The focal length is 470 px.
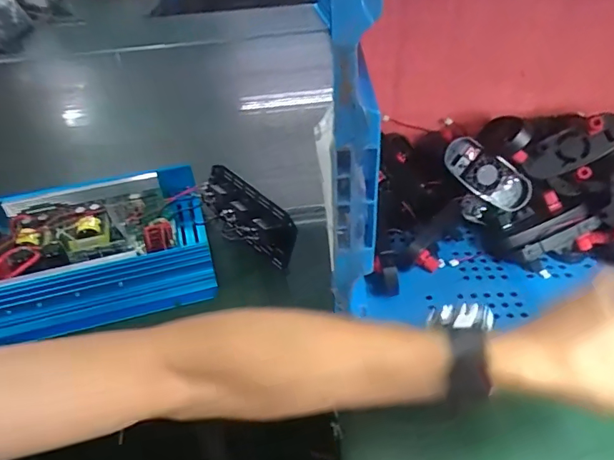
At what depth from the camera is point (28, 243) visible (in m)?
0.578

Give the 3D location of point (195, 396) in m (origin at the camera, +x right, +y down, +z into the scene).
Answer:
(-0.080, 0.119, 0.335)

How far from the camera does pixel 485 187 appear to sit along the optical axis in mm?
578

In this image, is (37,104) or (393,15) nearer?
(393,15)

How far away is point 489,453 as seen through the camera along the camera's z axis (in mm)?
402

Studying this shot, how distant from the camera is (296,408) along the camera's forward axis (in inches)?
13.74

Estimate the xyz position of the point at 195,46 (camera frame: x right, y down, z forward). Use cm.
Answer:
(-33.2, -54.8, 139.3)

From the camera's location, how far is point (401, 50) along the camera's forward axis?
1.893 ft

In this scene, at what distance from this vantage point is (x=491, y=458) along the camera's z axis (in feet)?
1.314

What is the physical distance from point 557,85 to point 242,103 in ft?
2.327

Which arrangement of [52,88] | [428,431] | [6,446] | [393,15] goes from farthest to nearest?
[52,88] > [393,15] > [428,431] > [6,446]

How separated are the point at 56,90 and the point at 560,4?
119.0 centimetres

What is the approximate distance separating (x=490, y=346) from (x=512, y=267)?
0.265 meters

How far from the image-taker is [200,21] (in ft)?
5.250

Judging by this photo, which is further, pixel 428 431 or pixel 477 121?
pixel 477 121

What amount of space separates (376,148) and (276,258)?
30.7 cm

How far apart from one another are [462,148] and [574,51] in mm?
178

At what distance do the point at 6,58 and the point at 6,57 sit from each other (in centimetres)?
1.8

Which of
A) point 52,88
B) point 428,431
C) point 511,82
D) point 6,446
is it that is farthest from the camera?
point 52,88

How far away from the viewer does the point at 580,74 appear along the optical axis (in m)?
0.589

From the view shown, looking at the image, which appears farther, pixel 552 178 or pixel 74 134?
pixel 74 134

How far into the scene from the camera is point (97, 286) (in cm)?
53.1

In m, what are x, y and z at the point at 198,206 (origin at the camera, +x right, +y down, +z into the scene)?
(-0.147, -0.032, 0.632)
